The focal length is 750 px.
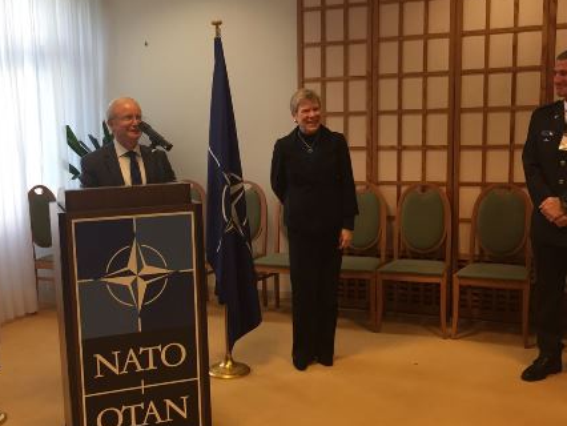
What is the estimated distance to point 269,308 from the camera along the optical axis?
5751 millimetres

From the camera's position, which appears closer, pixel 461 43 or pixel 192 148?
pixel 461 43

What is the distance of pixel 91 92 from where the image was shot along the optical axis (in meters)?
6.27

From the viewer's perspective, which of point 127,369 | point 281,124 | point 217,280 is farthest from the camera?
point 281,124

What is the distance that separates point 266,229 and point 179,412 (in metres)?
2.80

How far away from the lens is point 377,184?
18.2 feet

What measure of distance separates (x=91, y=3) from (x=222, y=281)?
3323 millimetres

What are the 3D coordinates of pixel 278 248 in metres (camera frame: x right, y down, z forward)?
(-0.04, 0.27, 5.78)

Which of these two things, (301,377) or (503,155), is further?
(503,155)

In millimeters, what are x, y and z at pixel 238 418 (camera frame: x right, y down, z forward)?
(-219, 1010, 3642)

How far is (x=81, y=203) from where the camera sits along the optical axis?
3006mm

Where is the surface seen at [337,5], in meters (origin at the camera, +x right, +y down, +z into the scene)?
(0.39, -1.52, 5.53)

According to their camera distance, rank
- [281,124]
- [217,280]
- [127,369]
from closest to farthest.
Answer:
[127,369], [217,280], [281,124]

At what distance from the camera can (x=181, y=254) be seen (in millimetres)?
3117

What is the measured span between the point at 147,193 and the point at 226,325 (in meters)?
1.37

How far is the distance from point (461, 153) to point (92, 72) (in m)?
3.13

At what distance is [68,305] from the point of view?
2.96 metres

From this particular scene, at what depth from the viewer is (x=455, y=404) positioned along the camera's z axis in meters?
3.83

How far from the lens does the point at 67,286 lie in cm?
296

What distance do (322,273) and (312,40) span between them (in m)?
2.13

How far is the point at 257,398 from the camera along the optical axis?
12.8 ft

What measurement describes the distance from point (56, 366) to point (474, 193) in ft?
9.99

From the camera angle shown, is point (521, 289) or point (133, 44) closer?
point (521, 289)
